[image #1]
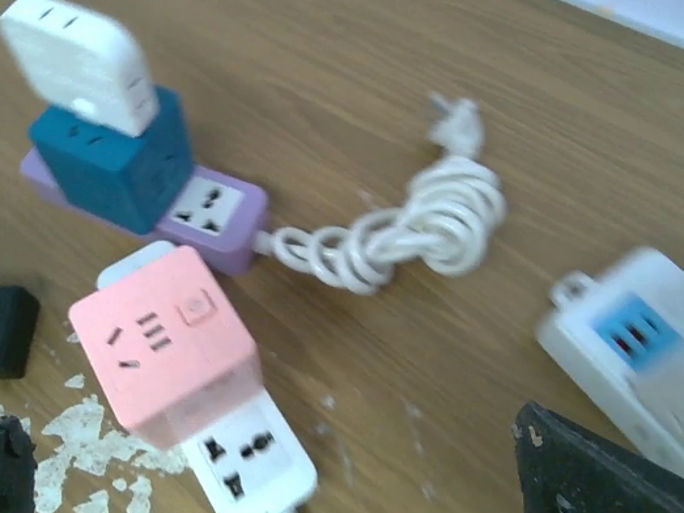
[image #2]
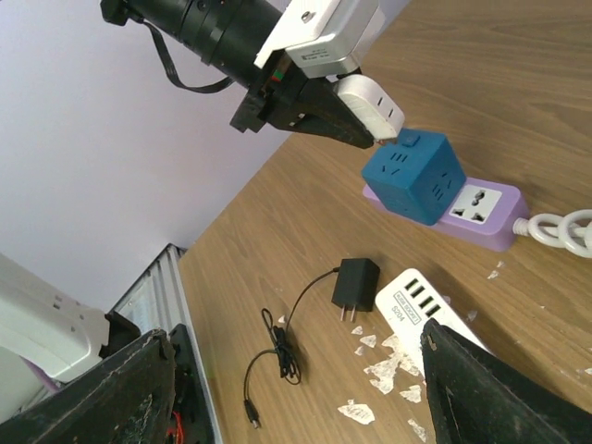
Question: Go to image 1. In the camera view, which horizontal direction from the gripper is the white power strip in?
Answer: right

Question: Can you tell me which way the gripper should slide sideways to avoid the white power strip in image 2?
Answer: left

